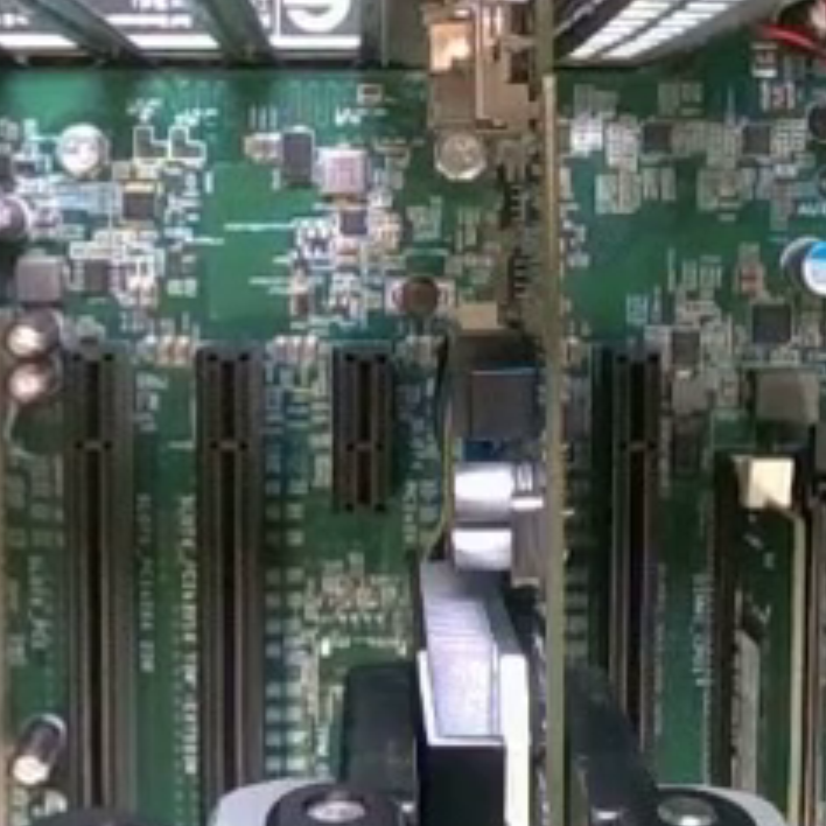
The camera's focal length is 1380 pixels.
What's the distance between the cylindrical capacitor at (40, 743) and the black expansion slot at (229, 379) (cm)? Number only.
6.5
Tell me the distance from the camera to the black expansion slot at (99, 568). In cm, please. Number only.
21.4
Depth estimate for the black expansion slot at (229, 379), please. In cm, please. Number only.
20.9
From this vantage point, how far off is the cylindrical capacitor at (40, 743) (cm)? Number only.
21.4
